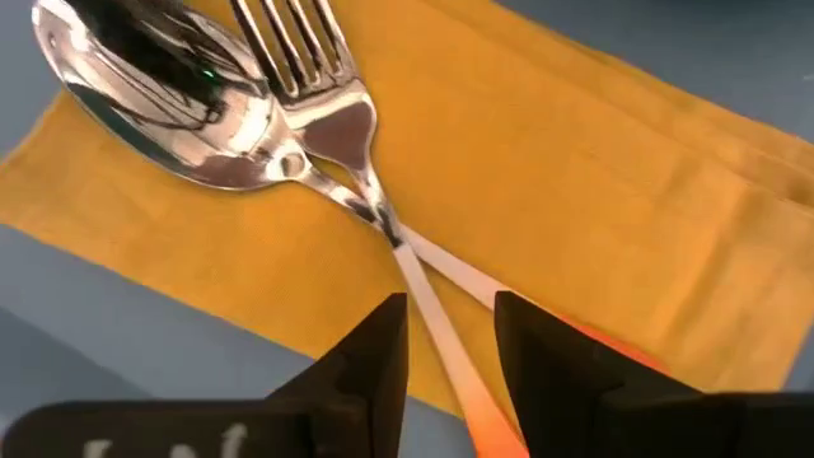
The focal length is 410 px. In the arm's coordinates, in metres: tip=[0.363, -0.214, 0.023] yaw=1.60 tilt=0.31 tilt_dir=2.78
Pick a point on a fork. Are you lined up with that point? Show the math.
Fork: pixel (312, 76)
Going straight down, the gripper lands at: (435, 290)
Gap right in the picture: about -0.037 m
Gap up in the picture: about 0.065 m
Picture right, in the arm's axes = (cos(yaw), sin(yaw)) = (cos(1.60), sin(1.60)) = (-0.029, 1.000)
Picture up, in the arm's axes = (-sin(yaw), cos(yaw)) = (-1.000, -0.029)
Move = gap right * picture right + gap up * picture up = -0.037 * (-0.029, 1.000) + 0.065 * (-1.000, -0.029) = (-0.064, -0.039) m
Goal = tip + move = (0.363, -0.214) + (-0.064, -0.039) = (0.299, -0.253) m
Distance to move = sqrt((-0.064)^2 + (-0.039)^2) = 0.075 m
Lined up (within 0.02 m)? 0.075 >= 0.02, so no
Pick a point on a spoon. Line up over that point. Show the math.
Spoon: pixel (167, 94)
Going straight down, the gripper lands at: (435, 290)
Gap right in the picture: about -0.076 m
Gap up in the picture: about 0.057 m
Picture right, in the arm's axes = (cos(yaw), sin(yaw)) = (cos(1.60), sin(1.60)) = (-0.029, 1.000)
Picture up, in the arm's axes = (-sin(yaw), cos(yaw)) = (-1.000, -0.029)
Move = gap right * picture right + gap up * picture up = -0.076 * (-0.029, 1.000) + 0.057 * (-1.000, -0.029) = (-0.055, -0.078) m
Goal = tip + move = (0.363, -0.214) + (-0.055, -0.078) = (0.308, -0.292) m
Distance to move = sqrt((-0.055)^2 + (-0.078)^2) = 0.095 m
Lined up before the move (within 0.02 m)? 0.095 >= 0.02, so no
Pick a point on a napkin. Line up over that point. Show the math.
Napkin: pixel (547, 166)
Going straight down, the gripper lands at: (435, 290)
Gap right in the picture: about 0.036 m
Gap up in the picture: about 0.039 m
Picture right, in the arm's axes = (cos(yaw), sin(yaw)) = (cos(1.60), sin(1.60)) = (-0.029, 1.000)
Picture up, in the arm's axes = (-sin(yaw), cos(yaw)) = (-1.000, -0.029)
Move = gap right * picture right + gap up * picture up = 0.036 * (-0.029, 1.000) + 0.039 * (-1.000, -0.029) = (-0.040, 0.035) m
Goal = tip + move = (0.363, -0.214) + (-0.040, 0.035) = (0.323, -0.179) m
Distance to move = sqrt((-0.040)^2 + 0.035^2) = 0.053 m
Lined up before the move (within 0.02 m)? 0.053 >= 0.02, so no
